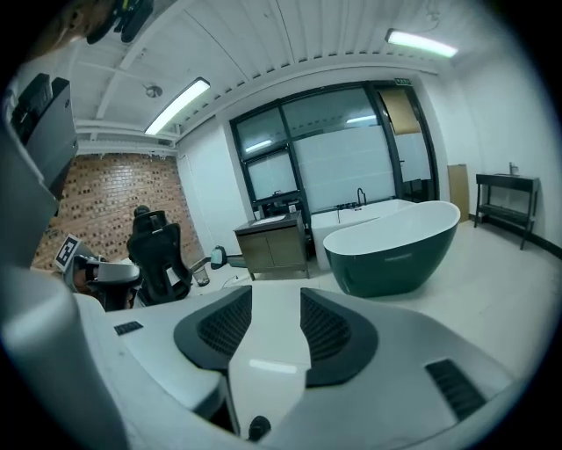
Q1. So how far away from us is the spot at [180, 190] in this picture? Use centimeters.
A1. 231.5 cm

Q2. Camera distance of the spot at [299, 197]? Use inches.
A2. 82.5 in

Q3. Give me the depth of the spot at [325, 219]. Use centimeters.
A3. 193.1 cm

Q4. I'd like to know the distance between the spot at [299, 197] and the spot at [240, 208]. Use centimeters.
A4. 97.1 cm

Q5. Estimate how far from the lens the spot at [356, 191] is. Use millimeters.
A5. 1897 mm

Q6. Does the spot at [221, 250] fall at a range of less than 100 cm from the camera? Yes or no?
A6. No

